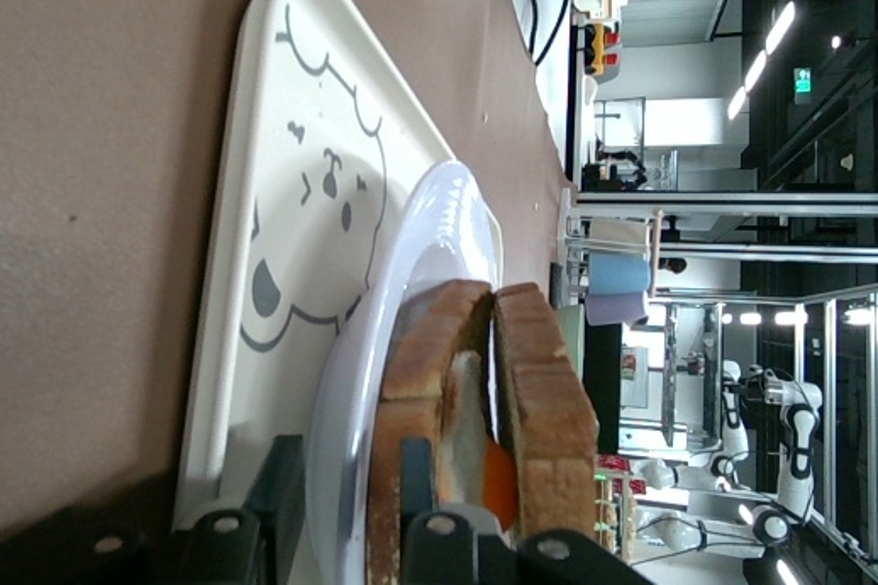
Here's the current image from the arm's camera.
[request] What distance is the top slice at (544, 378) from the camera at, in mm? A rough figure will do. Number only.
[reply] 205
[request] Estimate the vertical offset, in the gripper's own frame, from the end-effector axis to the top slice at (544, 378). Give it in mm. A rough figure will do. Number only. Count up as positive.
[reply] 18
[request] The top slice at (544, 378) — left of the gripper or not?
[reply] No.
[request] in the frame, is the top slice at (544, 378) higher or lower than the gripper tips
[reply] Higher.
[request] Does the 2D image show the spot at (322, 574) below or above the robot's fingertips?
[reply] Below.
